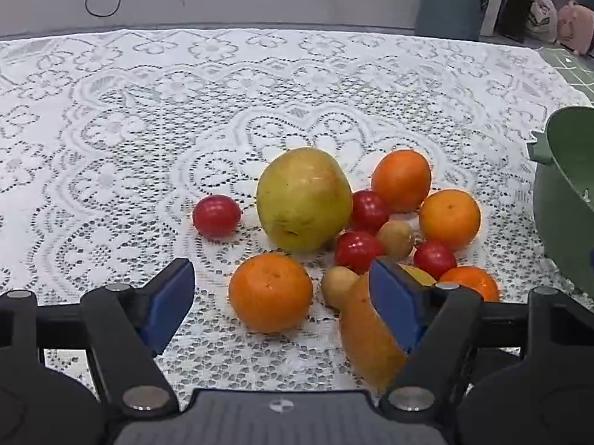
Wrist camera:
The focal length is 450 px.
**How wide is the orange at (270, 291), so I know how far to open the claw? Measure in centimetres. Answer in JSON.**
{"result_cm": 4.6}

**Looking at this photo, what's the depth of the orange at (270, 291)? Measure in centimetres. Answer in JSON.**
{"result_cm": 23.5}

**how wide would u say the yellow fruit at (303, 198) is
Measure in centimetres. Answer in JSON.**
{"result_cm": 6.0}

